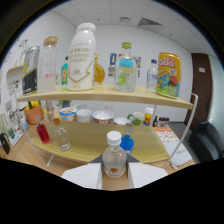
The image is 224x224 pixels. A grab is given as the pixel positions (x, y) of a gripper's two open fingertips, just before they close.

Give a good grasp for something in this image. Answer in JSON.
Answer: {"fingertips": [[52, 132], [65, 128]]}

